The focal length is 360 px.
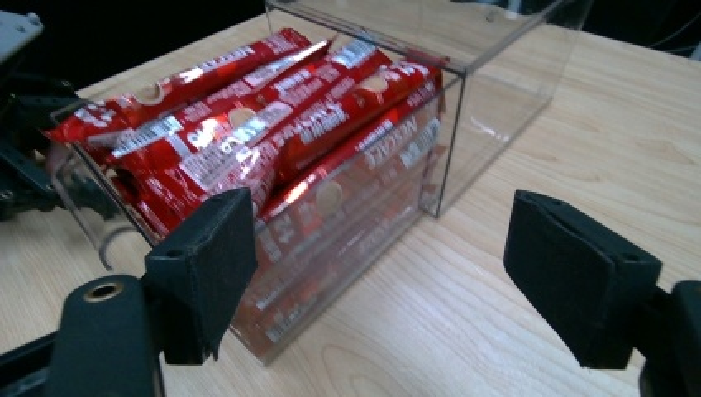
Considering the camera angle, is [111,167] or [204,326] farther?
[111,167]

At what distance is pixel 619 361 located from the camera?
70mm

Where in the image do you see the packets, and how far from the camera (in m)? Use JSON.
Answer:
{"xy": [273, 116], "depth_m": 0.158}

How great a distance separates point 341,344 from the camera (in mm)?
195

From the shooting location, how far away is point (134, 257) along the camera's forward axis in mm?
243

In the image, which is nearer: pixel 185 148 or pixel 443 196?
pixel 185 148

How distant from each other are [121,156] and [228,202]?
0.109m

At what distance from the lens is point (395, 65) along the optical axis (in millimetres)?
178

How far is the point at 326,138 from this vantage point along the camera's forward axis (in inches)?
5.83

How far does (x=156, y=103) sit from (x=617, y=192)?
30.3cm

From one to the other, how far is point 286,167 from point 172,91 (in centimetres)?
8.8

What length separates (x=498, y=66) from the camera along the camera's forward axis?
192 millimetres

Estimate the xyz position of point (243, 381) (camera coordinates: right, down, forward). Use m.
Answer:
(-0.055, 0.095, 0.185)

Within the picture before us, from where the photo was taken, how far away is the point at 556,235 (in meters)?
0.079

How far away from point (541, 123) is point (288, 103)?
24.7cm

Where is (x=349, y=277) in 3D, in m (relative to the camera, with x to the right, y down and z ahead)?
(0.000, 0.046, 0.210)

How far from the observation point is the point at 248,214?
9.3cm

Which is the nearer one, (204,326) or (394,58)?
(204,326)
